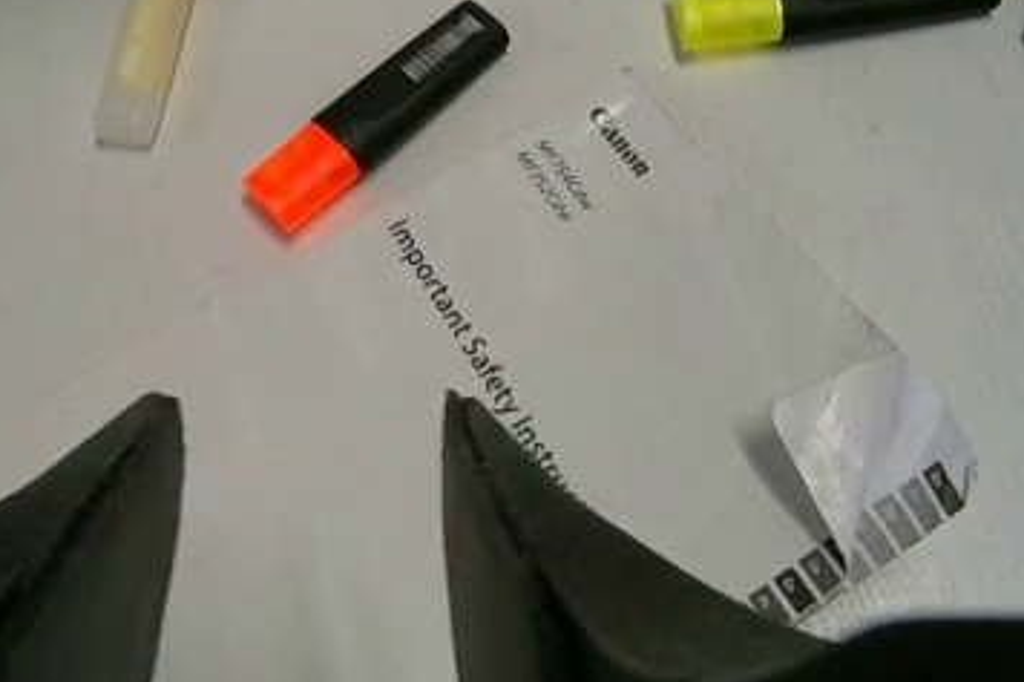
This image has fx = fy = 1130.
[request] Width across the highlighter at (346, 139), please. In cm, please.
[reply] 2.5 centimeters
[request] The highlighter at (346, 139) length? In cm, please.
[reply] 10.4 centimeters
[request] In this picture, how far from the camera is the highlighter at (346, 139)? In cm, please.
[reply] 38.0 centimeters
